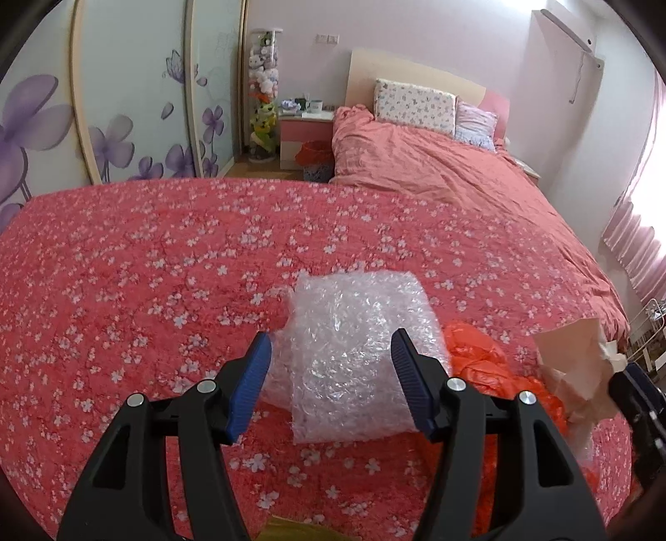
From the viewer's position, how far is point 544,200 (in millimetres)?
1224

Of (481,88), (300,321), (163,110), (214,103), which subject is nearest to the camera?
(300,321)

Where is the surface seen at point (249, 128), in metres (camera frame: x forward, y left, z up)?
(1.905, 0.718, 1.247)

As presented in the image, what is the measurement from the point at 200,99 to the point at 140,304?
5.255 ft

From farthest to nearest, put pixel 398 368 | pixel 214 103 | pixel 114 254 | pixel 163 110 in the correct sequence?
pixel 214 103
pixel 163 110
pixel 114 254
pixel 398 368

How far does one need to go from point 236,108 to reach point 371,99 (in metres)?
1.121

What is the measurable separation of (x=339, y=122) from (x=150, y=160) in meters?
1.203

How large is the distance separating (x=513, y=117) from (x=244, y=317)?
9.353 feet

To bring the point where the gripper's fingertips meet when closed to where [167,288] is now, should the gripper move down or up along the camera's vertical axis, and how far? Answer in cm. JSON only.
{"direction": "up", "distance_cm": 2.1}

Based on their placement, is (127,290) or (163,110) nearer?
(127,290)

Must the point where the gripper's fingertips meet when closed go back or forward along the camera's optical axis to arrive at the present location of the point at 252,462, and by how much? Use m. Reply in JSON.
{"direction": "back", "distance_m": 0.021}

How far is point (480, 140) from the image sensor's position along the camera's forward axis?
5.461ft

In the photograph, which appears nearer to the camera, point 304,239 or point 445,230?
point 304,239

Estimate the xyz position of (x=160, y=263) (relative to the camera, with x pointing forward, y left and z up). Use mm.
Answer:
(199, 159, 8)

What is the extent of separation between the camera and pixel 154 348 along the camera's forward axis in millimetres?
145

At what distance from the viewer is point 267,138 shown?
6.148 feet

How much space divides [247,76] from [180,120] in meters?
0.876

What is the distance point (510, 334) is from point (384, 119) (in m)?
1.875

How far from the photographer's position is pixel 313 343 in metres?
0.136

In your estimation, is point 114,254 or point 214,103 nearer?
point 114,254

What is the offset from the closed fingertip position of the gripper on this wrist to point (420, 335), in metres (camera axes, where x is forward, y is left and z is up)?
(0.009, -0.051, -0.002)

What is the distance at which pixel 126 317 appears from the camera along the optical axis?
0.510 ft

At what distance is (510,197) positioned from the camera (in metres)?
1.099

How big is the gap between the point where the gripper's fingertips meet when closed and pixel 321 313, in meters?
0.024

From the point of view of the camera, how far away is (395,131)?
1.492 metres

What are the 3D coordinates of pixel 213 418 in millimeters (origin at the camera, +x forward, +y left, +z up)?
(62, 36, -44)

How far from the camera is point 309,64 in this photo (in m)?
1.580
